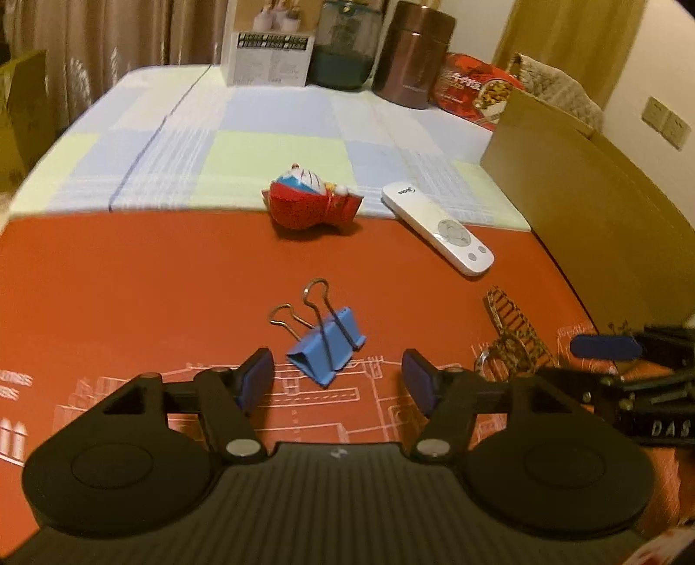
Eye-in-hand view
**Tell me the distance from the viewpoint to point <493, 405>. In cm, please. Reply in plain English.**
The distance from the camera to point <493, 405> is 8.6 cm.

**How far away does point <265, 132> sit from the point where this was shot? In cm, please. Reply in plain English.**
The distance between the lens and point <265, 132> is 33.7 cm.

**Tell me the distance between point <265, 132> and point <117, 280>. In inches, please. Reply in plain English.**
Straight-line distance, point <265, 132> to point <117, 280>: 9.4 in.

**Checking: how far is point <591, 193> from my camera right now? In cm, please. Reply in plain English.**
In this image, the depth of point <591, 193> is roughly 23.9 cm.

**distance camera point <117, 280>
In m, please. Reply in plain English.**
The distance from the camera to point <117, 280> is 0.177 m.

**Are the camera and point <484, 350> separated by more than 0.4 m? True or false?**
False.

